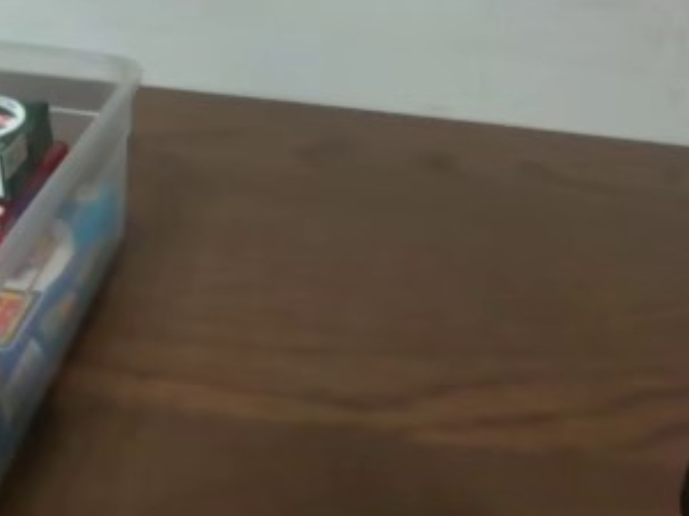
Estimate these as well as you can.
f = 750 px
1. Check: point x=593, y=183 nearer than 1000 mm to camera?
Yes
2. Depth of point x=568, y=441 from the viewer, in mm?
340 mm
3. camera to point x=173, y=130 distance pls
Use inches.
21.4 in
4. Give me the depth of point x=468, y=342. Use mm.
389 mm
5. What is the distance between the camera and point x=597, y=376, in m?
0.380 m
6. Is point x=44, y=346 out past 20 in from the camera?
No
